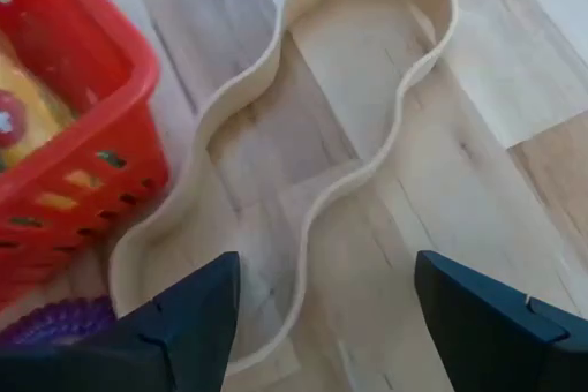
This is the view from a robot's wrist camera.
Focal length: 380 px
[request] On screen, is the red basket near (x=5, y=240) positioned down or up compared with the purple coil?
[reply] up
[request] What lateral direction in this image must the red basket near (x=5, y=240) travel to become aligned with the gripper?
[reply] right
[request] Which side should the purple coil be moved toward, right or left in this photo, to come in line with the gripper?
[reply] right
